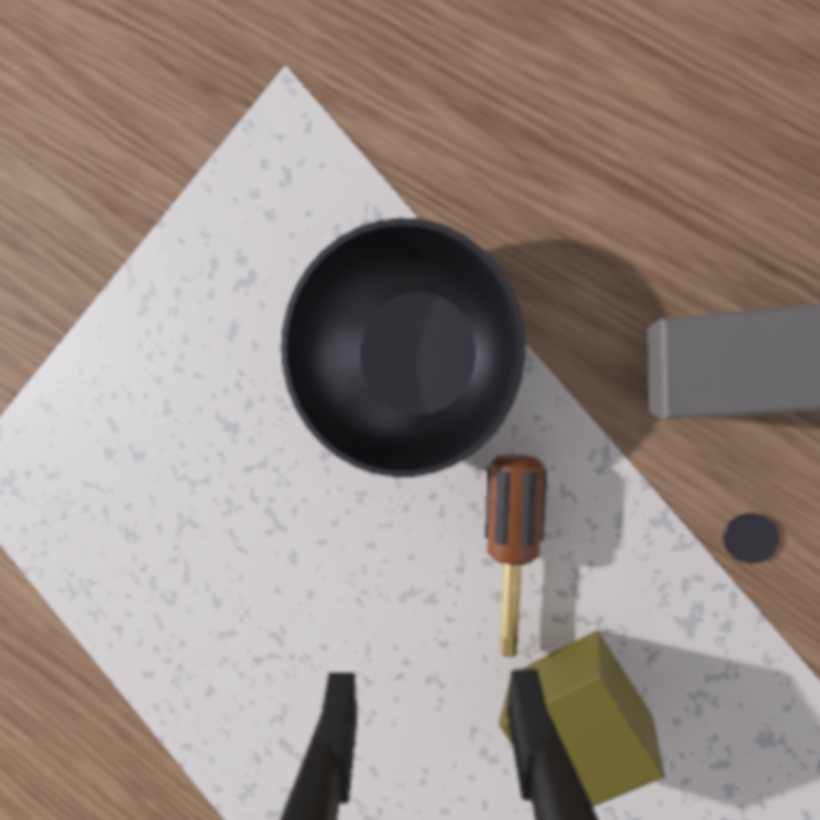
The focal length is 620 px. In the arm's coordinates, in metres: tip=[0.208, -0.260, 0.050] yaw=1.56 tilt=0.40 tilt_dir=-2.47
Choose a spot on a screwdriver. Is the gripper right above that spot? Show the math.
Screwdriver: pixel (513, 532)
Going straight down, the gripper lands at: (509, 532)
Error right in the picture ≈ 0.002 m
Error up in the picture ≈ 0.001 m
Picture right, in the arm's axes = (cos(yaw), sin(yaw)) = (cos(1.56), sin(1.56)) = (0.011, 1.000)
Picture up, in the arm's axes = (-sin(yaw), cos(yaw)) = (-1.000, 0.011)
Move = error right * picture right + error up * picture up = 0.002 * (0.011, 1.000) + 0.001 * (-1.000, 0.011) = (-0.001, 0.002) m
New position = tip + move = (0.208, -0.260) + (-0.001, 0.002) = (0.207, -0.258) m
Distance to move = sqrt((-0.001)^2 + 0.002^2) = 0.002 m
Lined up (within 0.02 m)? 0.002 < 0.02, so yes
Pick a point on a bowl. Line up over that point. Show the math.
Bowl: pixel (403, 346)
Going straight down, the gripper lands at: (509, 532)
Error right in the picture ≈ -0.053 m
Error up in the picture ≈ 0.082 m
Picture right, in the arm's axes = (cos(yaw), sin(yaw)) = (cos(1.56), sin(1.56)) = (0.011, 1.000)
Picture up, in the arm's axes = (-sin(yaw), cos(yaw)) = (-1.000, 0.011)
Move = error right * picture right + error up * picture up = -0.053 * (0.011, 1.000) + 0.082 * (-1.000, 0.011) = (-0.083, -0.052) m
New position = tip + move = (0.208, -0.260) + (-0.083, -0.052) = (0.125, -0.312) m
Distance to move = sqrt((-0.083)^2 + (-0.052)^2) = 0.098 m
Lined up to begin with (within 0.02 m)? 0.098 >= 0.02, so no
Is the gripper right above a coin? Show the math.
Coin: pixel (751, 538)
Going straight down, the gripper lands at: (509, 532)
Error right in the picture ≈ 0.104 m
Error up in the picture ≈ -0.002 m
Picture right, in the arm's axes = (cos(yaw), sin(yaw)) = (cos(1.56), sin(1.56)) = (0.011, 1.000)
Picture up, in the arm's axes = (-sin(yaw), cos(yaw)) = (-1.000, 0.011)
Move = error right * picture right + error up * picture up = 0.104 * (0.011, 1.000) + (-0.002) * (-1.000, 0.011) = (0.003, 0.104) m
New position = tip + move = (0.208, -0.260) + (0.003, 0.104) = (0.211, -0.156) m
Distance to move = sqrt(0.003^2 + 0.104^2) = 0.104 m
Lined up (within 0.02 m)? 0.104 >= 0.02, so no
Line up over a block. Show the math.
Block: pixel (599, 719)
Going straight down, the gripper lands at: (509, 532)
Error right in the picture ≈ 0.041 m
Error up in the picture ≈ -0.070 m
Picture right, in the arm's axes = (cos(yaw), sin(yaw)) = (cos(1.56), sin(1.56)) = (0.011, 1.000)
Picture up, in the arm's axes = (-sin(yaw), cos(yaw)) = (-1.000, 0.011)
Move = error right * picture right + error up * picture up = 0.041 * (0.011, 1.000) + (-0.070) * (-1.000, 0.011) = (0.070, 0.040) m
New position = tip + move = (0.208, -0.260) + (0.070, 0.040) = (0.278, -0.220) m
Distance to move = sqrt(0.070^2 + 0.040^2) = 0.081 m
Lined up to begin with (within 0.02 m)? 0.081 >= 0.02, so no
